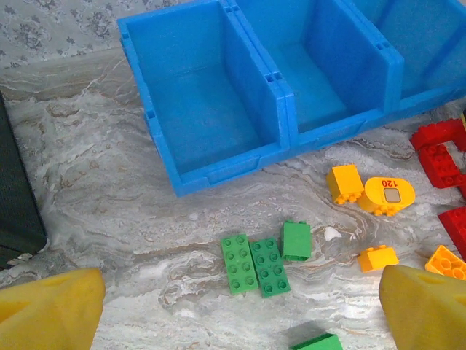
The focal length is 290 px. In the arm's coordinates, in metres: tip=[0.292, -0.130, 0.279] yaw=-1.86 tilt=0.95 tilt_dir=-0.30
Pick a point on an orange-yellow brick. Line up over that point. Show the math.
Orange-yellow brick: at (373, 259)
Going straight down, the gripper lands at: (236, 317)
Error right in the picture ≈ 0.154 m
Error up in the picture ≈ 0.060 m
Picture right, in the arm's axes = (cos(yaw), sin(yaw)) = (cos(-1.86), sin(-1.86)) = (-0.285, -0.958)
Picture up, in the arm's axes = (-sin(yaw), cos(yaw)) = (0.958, -0.285)
Move = error right * picture right + error up * picture up = 0.154 * (-0.285, -0.958) + 0.060 * (0.958, -0.285) = (0.014, -0.165) m
Target = tip + move = (0.292, -0.130) + (0.014, -0.165) = (0.306, -0.295) m
Length of the move = sqrt(0.014^2 + (-0.165)^2) = 0.166 m
Lined up already (within 0.02 m)? 0.166 >= 0.02, so no
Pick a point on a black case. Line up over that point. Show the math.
Black case: at (23, 235)
Going straight down, the gripper lands at: (236, 317)
Error right in the picture ≈ -0.230 m
Error up in the picture ≈ 0.075 m
Picture right, in the arm's axes = (cos(yaw), sin(yaw)) = (cos(-1.86), sin(-1.86)) = (-0.285, -0.958)
Picture up, in the arm's axes = (-sin(yaw), cos(yaw)) = (0.958, -0.285)
Move = error right * picture right + error up * picture up = -0.230 * (-0.285, -0.958) + 0.075 * (0.958, -0.285) = (0.137, 0.199) m
Target = tip + move = (0.292, -0.130) + (0.137, 0.199) = (0.429, 0.069) m
Length of the move = sqrt(0.137^2 + 0.199^2) = 0.242 m
Lined up already (within 0.02 m)? 0.242 >= 0.02, so no
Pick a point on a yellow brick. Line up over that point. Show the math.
Yellow brick: at (344, 180)
Going straight down, the gripper lands at: (236, 317)
Error right in the picture ≈ 0.137 m
Error up in the picture ≈ 0.158 m
Picture right, in the arm's axes = (cos(yaw), sin(yaw)) = (cos(-1.86), sin(-1.86)) = (-0.285, -0.958)
Picture up, in the arm's axes = (-sin(yaw), cos(yaw)) = (0.958, -0.285)
Move = error right * picture right + error up * picture up = 0.137 * (-0.285, -0.958) + 0.158 * (0.958, -0.285) = (0.112, -0.176) m
Target = tip + move = (0.292, -0.130) + (0.112, -0.176) = (0.404, -0.306) m
Length of the move = sqrt(0.112^2 + (-0.176)^2) = 0.209 m
Lined up already (within 0.02 m)? 0.209 >= 0.02, so no
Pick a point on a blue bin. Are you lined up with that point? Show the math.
Blue bin: at (214, 102)
Going straight down, the gripper lands at: (236, 317)
Error right in the picture ≈ -0.038 m
Error up in the picture ≈ 0.306 m
Picture right, in the arm's axes = (cos(yaw), sin(yaw)) = (cos(-1.86), sin(-1.86)) = (-0.285, -0.958)
Picture up, in the arm's axes = (-sin(yaw), cos(yaw)) = (0.958, -0.285)
Move = error right * picture right + error up * picture up = -0.038 * (-0.285, -0.958) + 0.306 * (0.958, -0.285) = (0.304, -0.051) m
Target = tip + move = (0.292, -0.130) + (0.304, -0.051) = (0.596, -0.181) m
Length of the move = sqrt(0.304^2 + (-0.051)^2) = 0.308 m
Lined up (within 0.02 m)? 0.308 >= 0.02, so no
